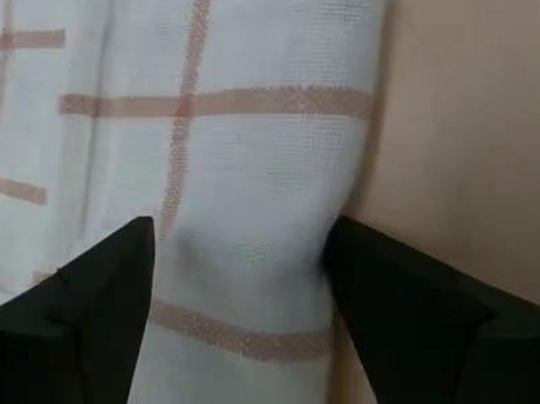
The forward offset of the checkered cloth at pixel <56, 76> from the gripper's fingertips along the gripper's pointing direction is 0.05 metres.
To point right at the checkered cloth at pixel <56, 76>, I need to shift 0.06 metres left and 0.03 metres up.
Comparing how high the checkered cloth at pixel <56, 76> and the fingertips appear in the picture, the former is higher.
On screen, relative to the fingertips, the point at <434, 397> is lower.
